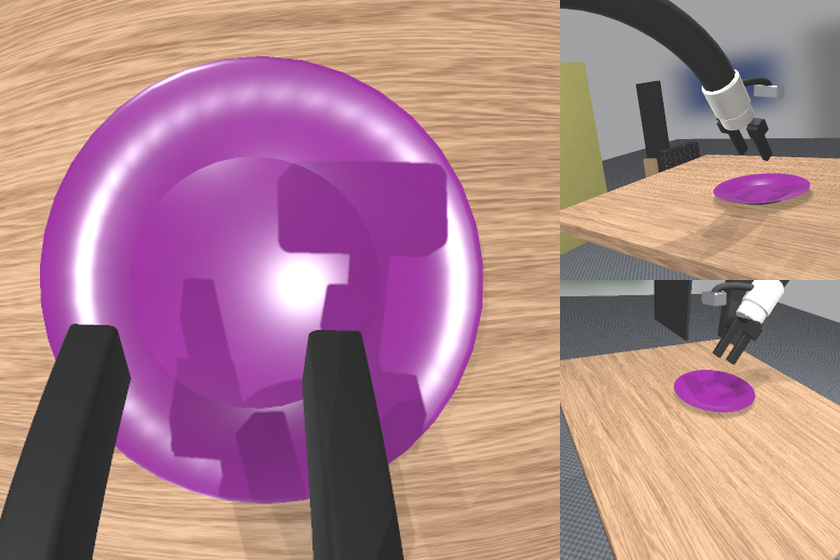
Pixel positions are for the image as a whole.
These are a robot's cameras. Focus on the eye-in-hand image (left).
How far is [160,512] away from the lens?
0.708 ft

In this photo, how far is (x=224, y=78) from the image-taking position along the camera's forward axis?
18.5cm

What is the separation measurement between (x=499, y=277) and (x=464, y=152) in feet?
0.20

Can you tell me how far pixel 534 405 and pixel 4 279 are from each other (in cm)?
28.9

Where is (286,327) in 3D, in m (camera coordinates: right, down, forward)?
(0.003, 0.021, 0.200)

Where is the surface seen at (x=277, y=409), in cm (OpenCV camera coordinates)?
(-0.1, 6.0, 20.2)

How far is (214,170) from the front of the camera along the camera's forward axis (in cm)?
20.0

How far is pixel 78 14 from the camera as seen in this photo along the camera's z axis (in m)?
0.21

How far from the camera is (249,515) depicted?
0.21m

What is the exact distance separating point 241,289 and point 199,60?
4.52 inches

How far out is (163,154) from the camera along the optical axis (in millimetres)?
196

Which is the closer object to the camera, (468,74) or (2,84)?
(468,74)

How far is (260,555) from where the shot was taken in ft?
0.70

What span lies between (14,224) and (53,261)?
47mm

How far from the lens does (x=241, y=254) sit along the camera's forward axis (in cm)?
20.0

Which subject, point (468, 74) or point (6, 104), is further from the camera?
point (6, 104)
